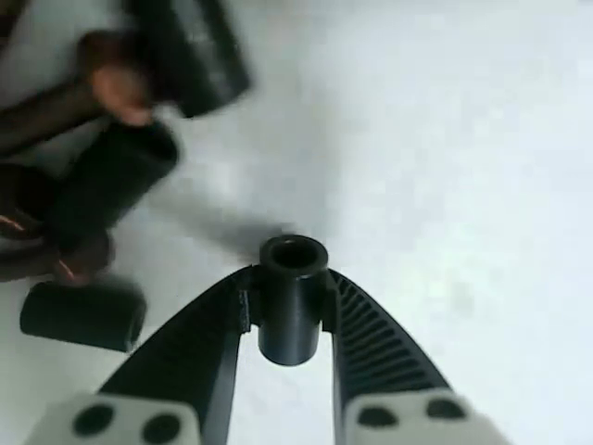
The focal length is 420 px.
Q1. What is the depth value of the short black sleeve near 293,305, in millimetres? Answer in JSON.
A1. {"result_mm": 115}

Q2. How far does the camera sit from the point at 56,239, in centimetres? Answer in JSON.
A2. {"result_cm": 10.8}

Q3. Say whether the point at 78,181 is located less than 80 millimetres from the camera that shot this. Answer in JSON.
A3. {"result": false}

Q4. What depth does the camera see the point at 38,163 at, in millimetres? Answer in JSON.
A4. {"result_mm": 112}

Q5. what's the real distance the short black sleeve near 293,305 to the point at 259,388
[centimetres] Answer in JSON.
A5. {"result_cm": 6.7}

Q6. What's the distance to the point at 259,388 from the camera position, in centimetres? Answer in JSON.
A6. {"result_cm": 16.5}

